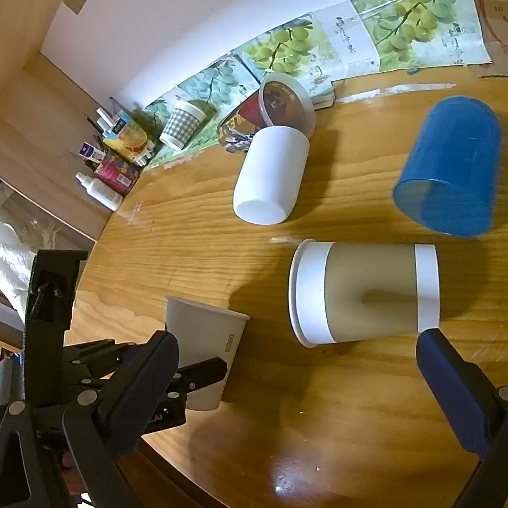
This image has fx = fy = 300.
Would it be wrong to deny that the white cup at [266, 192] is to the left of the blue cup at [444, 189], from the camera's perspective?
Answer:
Yes
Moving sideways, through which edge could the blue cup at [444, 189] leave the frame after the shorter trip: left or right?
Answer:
Right
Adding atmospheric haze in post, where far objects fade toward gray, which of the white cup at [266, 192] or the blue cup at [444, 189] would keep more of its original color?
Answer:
The blue cup
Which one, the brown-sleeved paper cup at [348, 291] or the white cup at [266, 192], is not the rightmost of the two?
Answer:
The white cup
